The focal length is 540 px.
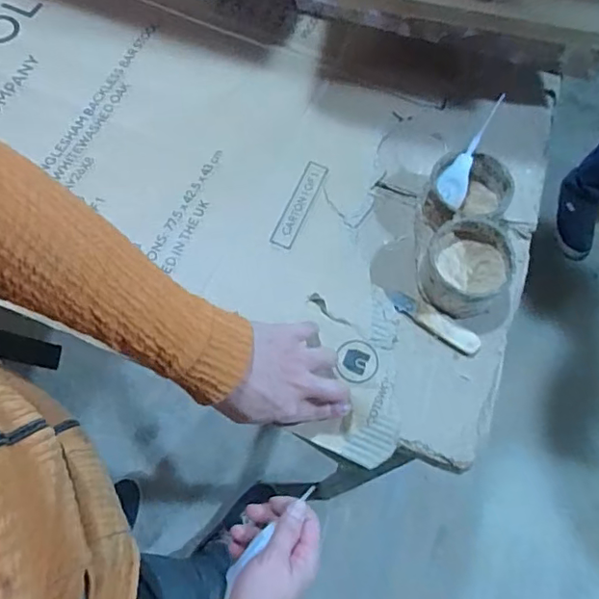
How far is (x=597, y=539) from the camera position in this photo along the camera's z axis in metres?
1.212

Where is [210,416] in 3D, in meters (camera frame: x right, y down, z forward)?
(-0.223, 0.293, 1.360)

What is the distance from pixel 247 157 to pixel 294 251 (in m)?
0.122

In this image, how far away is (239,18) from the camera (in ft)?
2.251

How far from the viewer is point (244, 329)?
0.414 metres

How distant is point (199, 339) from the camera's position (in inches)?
15.10

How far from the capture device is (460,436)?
0.485m

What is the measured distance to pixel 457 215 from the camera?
1.703ft

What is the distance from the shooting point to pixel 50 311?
33.1 centimetres

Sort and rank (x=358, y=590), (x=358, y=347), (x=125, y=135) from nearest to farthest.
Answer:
(x=358, y=347) → (x=125, y=135) → (x=358, y=590)

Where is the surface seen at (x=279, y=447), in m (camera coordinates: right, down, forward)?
(-0.047, 0.353, 1.298)

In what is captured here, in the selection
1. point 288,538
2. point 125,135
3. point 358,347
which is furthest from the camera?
point 125,135

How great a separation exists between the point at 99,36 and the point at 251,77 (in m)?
0.184

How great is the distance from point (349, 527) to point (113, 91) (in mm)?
1062

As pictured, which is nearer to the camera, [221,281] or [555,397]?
[221,281]

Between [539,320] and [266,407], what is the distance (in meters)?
1.242

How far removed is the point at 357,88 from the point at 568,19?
223 mm

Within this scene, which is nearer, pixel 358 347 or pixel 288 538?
pixel 288 538

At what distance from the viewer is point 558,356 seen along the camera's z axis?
1436mm

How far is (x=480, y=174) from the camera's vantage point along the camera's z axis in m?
0.573

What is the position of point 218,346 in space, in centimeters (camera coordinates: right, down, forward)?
(-5.9, 3.4, 39.2)

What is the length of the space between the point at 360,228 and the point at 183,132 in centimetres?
21.9

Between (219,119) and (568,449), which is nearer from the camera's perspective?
(219,119)
